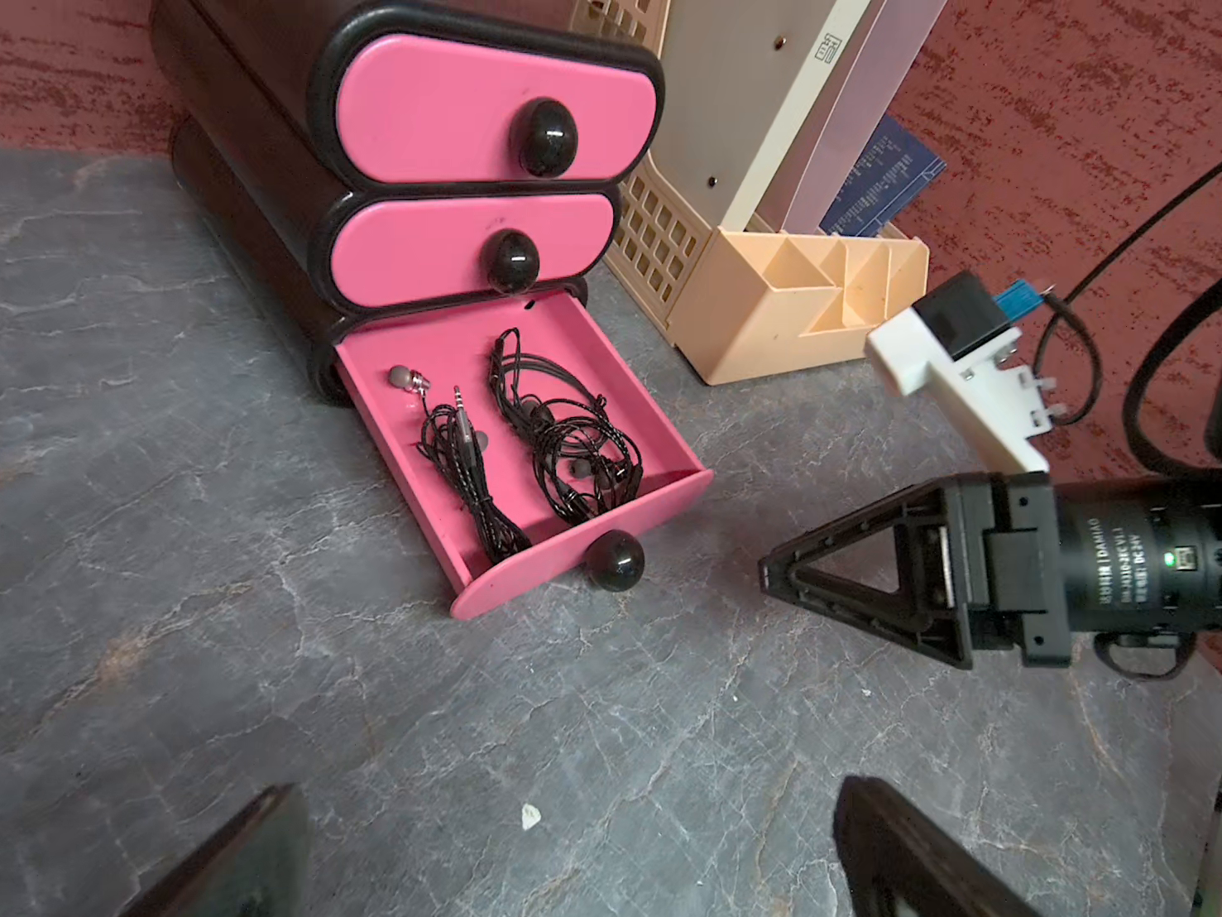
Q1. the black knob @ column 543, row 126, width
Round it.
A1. Roughly 1 inch

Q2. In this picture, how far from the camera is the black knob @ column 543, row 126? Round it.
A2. Roughly 10 inches

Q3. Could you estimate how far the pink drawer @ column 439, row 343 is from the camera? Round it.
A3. Roughly 14 inches

